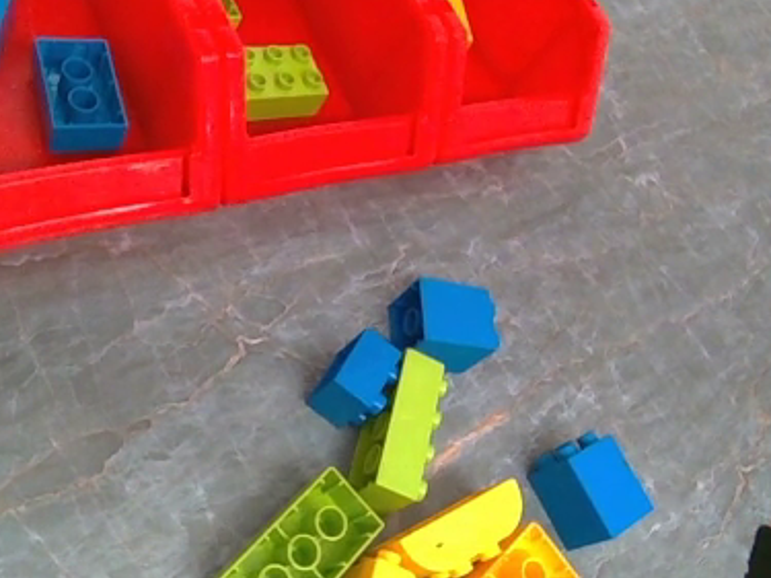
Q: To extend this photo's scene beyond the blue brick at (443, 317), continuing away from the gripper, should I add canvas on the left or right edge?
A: right
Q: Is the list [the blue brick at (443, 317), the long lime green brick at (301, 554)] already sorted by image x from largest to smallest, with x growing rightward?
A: yes
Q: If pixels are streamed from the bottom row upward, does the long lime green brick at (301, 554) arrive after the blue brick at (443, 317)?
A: no
